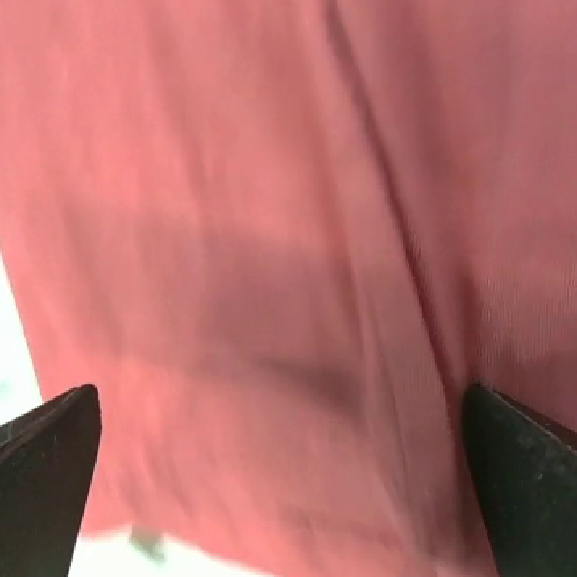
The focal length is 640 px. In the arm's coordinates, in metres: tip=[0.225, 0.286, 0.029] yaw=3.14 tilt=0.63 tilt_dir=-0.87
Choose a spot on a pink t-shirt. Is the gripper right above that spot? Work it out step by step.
Pink t-shirt: at (315, 179)
Going straight down, the gripper lands at: (309, 373)
Error right in the image ≈ 0.001 m
Error up in the image ≈ 0.050 m
Image right, in the arm's axes = (cos(yaw), sin(yaw)) = (cos(3.14), sin(3.14)) = (-1.000, 0.002)
Image up, in the arm's axes = (-sin(yaw), cos(yaw)) = (-0.002, -1.000)
Move = error right · image right + error up · image up = 0.001 · (-1.000, 0.002) + 0.050 · (-0.002, -1.000) = (-0.001, -0.050) m
New position = tip + move = (0.225, 0.286) + (-0.001, -0.050) = (0.224, 0.236) m
Distance to move = √((-0.001)² + (-0.050)²) = 0.050 m
Lined up (within 0.02 m)? 0.050 ≥ 0.02, so no
